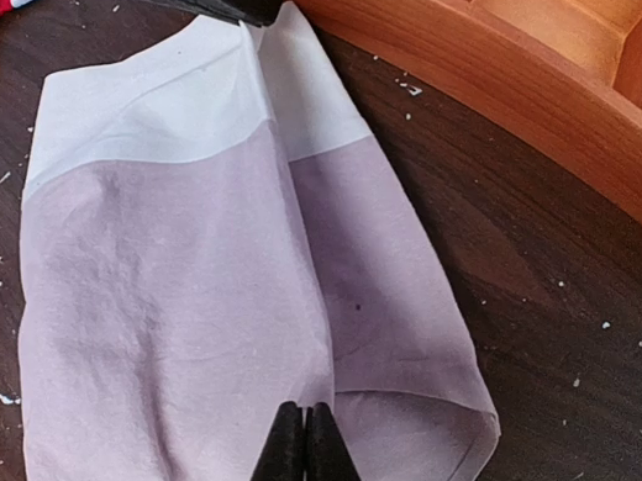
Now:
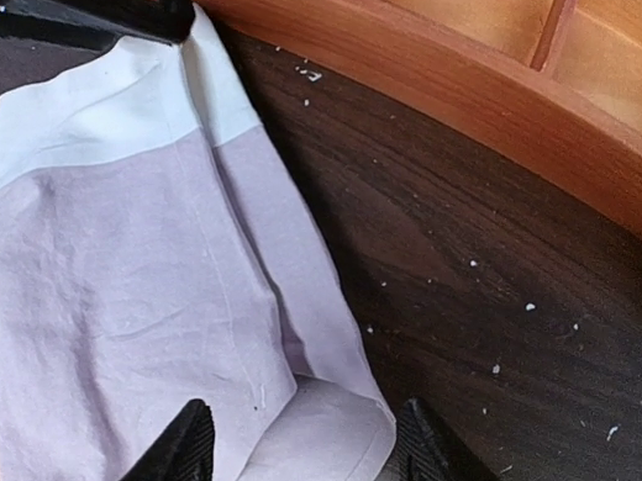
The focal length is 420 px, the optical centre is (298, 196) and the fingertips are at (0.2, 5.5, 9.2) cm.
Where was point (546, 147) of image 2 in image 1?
[634, 181]
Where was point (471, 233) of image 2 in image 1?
[559, 256]
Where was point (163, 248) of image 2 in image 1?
[238, 266]
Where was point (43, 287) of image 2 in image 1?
[101, 301]
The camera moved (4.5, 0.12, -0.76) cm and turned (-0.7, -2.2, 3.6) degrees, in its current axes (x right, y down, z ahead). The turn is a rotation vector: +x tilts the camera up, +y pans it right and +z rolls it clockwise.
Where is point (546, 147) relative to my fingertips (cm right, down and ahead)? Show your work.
Same point in image 1: (634, 181)
Lens distortion: too large to triangulate
Depth ≈ 12.4 cm
Right of the camera ≈ 8.4 cm
Down from the camera ≈ -1.6 cm
Offset = (right, down, depth) − fingertips = (8.4, -1.6, 12.4) − (0.2, 5.5, 9.2) = (8.2, -7.1, 3.2) cm
Between the fingers? no
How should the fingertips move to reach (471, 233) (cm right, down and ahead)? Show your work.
Same point in image 1: (559, 256)
Lens distortion: too large to triangulate
Depth ≈ 14.4 cm
Right of the camera ≈ 6.3 cm
Down from the camera ≈ 1.4 cm
Offset = (right, down, depth) − fingertips = (6.3, 1.4, 14.4) − (0.2, 5.5, 9.2) = (6.1, -4.1, 5.2) cm
Between the fingers? no
